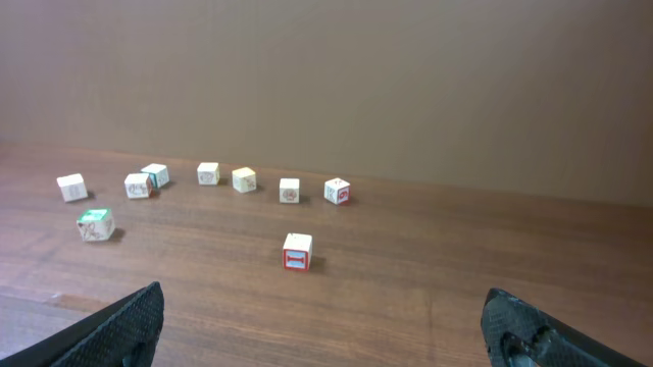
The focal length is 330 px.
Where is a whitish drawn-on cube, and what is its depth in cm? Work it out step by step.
Location: (298, 245)
Edge pixels: (297, 233), (297, 269)
Apparent size = 269 - 233 = 36 px
Physical size: about 4.1 cm
Distance from the camera = focal length * physical size / apparent size = 330 * 4.1 / 36 = 37.6 cm
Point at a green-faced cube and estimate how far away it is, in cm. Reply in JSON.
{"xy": [155, 169], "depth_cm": 54.9}
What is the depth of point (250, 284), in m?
0.358
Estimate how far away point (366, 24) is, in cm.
52.5
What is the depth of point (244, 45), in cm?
56.7
